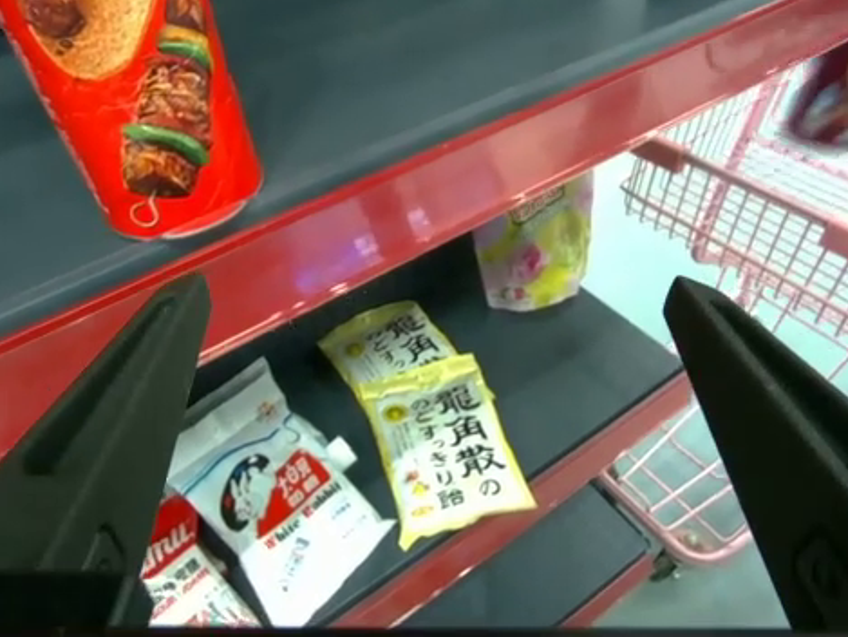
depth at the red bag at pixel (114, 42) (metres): 0.180
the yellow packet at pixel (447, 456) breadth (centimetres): 12.5
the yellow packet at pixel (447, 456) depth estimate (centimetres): 59.6
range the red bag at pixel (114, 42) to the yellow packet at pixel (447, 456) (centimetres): 48.9
